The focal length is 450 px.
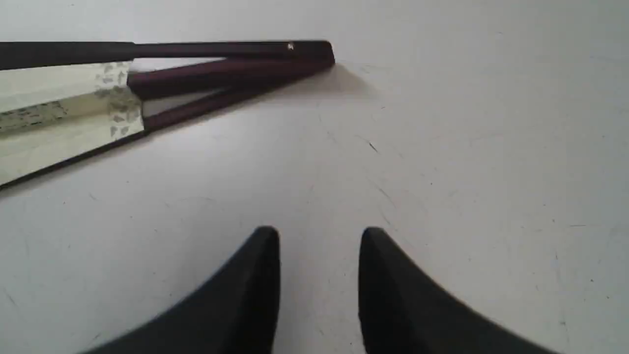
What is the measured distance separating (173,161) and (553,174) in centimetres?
24.0

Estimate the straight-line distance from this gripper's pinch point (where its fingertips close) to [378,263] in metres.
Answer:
0.031

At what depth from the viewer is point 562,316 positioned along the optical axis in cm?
24.4

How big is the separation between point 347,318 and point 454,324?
19.7cm

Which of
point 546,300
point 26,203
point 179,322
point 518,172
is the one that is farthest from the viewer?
point 26,203

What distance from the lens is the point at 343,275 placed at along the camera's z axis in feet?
0.862

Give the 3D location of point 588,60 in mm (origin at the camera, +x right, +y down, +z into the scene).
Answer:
(174, -60, 290)

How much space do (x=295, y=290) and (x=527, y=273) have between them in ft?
0.434

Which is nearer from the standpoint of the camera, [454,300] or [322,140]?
[454,300]

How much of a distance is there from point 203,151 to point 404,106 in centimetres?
13.7

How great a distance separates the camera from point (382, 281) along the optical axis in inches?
3.45

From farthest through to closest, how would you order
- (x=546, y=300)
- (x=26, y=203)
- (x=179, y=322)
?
(x=26, y=203) > (x=546, y=300) > (x=179, y=322)

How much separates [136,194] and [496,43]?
0.259 meters

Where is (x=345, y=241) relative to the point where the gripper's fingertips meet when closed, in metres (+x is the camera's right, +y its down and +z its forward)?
(0.016, 0.024, 0.148)

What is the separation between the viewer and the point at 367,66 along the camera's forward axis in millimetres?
306

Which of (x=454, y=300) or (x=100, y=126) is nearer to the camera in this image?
(x=454, y=300)

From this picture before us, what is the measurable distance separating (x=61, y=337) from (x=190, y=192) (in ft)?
0.367

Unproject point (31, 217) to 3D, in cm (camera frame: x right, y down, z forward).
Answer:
(-18.9, 4.2, 29.5)

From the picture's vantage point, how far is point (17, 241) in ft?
0.951

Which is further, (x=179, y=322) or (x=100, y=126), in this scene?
(x=100, y=126)

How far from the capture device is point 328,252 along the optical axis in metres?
0.268

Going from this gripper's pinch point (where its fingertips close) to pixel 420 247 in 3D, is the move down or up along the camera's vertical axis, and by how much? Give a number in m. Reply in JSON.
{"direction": "down", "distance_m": 0.026}

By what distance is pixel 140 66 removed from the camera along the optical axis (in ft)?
1.059

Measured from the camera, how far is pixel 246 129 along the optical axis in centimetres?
30.0

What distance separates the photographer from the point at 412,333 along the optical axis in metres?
0.067

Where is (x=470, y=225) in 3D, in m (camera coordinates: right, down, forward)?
(0.090, 0.043, 0.265)

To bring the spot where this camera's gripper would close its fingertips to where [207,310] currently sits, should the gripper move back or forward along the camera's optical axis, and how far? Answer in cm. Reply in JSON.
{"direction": "back", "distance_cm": 4.7}
